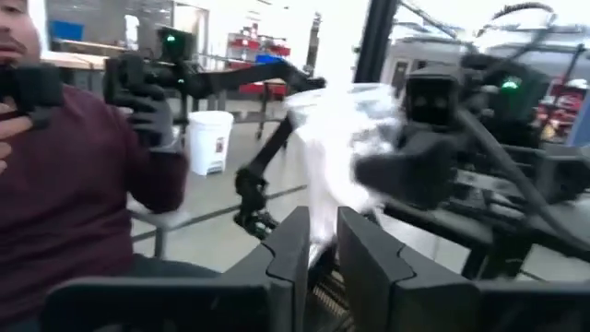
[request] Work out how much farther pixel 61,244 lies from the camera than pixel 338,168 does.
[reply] 397 millimeters.
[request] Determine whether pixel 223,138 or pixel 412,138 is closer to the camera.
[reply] Pixel 412,138.
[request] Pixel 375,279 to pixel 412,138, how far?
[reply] 206 millimeters.
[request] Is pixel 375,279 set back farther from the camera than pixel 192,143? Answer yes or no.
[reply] No.
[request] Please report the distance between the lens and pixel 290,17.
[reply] 4234 millimeters.
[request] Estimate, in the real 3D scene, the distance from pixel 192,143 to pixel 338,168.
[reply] 3058 millimeters.
